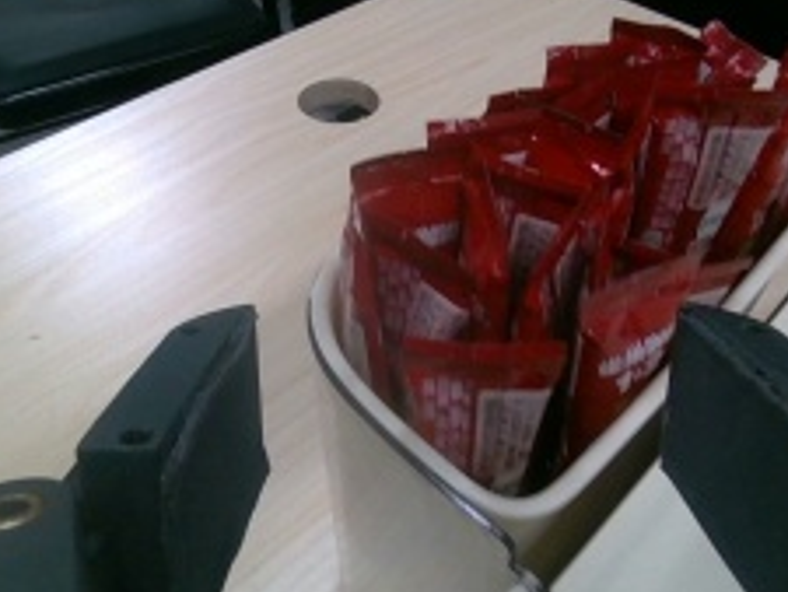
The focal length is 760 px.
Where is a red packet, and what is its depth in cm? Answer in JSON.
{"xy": [478, 383], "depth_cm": 13.2}
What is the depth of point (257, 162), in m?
0.418
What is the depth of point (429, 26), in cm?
53.1
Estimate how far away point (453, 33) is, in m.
0.524
